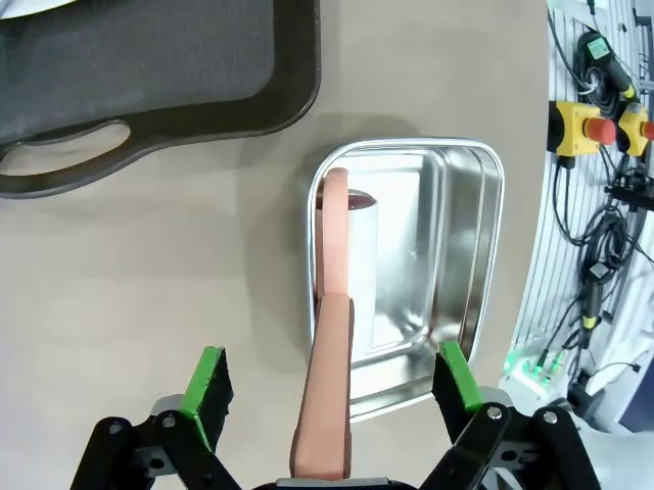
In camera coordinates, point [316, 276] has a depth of 19 cm.
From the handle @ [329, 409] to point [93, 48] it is 21 cm.
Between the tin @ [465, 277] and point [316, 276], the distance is 12 cm.
